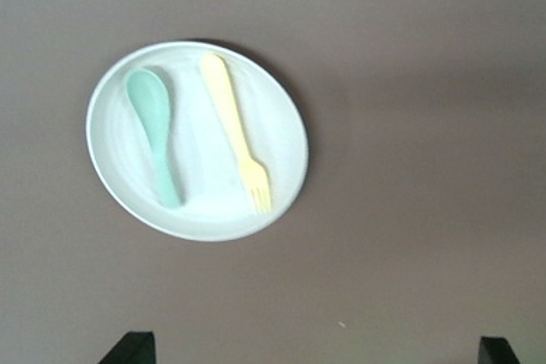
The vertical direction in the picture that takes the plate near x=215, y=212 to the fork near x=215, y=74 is up.
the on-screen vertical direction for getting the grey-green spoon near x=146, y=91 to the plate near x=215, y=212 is down
